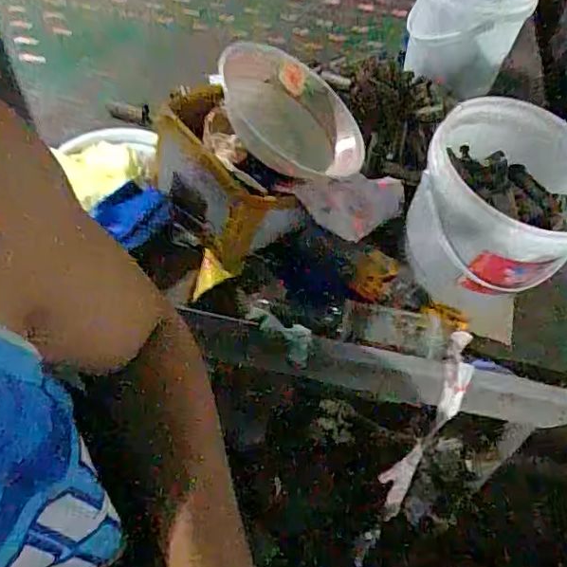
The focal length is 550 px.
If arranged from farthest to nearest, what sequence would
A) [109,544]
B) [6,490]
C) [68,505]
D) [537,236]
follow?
[537,236], [109,544], [68,505], [6,490]

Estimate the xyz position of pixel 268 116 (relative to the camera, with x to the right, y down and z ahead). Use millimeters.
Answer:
(-19, -227, 739)

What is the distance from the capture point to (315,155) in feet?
2.434

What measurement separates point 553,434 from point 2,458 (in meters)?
0.597

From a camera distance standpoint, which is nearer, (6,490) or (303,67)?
(6,490)

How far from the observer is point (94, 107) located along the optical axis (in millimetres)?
969

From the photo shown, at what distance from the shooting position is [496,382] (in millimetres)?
628

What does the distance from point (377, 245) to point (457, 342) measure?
0.508 ft

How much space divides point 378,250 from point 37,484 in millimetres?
502

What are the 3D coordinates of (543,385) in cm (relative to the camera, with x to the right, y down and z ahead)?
(30.1, 11.7, 62.4)

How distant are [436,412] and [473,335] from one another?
0.351 ft

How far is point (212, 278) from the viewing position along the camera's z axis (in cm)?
70.5

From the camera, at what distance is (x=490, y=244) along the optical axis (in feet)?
1.887

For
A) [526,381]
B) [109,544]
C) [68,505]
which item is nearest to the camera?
[68,505]

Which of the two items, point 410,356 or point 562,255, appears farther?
point 410,356

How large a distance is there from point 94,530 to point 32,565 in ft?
0.120

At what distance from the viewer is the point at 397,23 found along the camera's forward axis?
3.183 ft

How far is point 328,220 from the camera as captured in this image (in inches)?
26.10

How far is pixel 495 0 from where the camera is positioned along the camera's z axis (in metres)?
0.913

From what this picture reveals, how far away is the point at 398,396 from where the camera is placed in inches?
25.47

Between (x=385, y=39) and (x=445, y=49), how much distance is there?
12.8cm

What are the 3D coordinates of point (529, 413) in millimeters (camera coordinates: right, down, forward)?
(289, 153, 635)

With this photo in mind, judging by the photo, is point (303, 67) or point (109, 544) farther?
point (303, 67)
